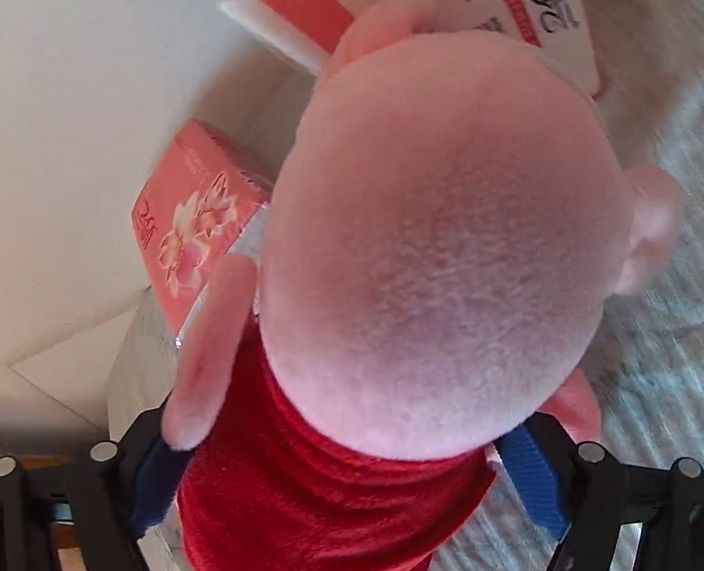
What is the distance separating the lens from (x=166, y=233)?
20.4cm

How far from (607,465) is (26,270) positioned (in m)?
0.363

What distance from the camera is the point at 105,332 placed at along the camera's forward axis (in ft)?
1.076

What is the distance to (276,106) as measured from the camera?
239 millimetres

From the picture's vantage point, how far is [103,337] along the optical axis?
1.087 ft

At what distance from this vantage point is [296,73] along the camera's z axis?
234mm

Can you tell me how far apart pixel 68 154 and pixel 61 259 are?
9.5cm

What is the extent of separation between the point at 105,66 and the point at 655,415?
318mm

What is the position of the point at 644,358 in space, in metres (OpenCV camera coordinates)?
(0.100, 0.026, 0.103)

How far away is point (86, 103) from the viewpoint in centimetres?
18.2

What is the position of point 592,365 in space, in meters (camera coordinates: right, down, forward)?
(0.084, 0.029, 0.115)

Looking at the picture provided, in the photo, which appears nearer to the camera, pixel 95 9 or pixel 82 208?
pixel 95 9

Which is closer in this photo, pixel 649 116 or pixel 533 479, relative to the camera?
pixel 533 479

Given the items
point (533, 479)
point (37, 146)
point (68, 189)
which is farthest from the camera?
point (68, 189)

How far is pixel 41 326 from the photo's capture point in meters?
0.275

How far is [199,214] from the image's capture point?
7.40 inches

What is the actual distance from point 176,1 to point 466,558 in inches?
12.65
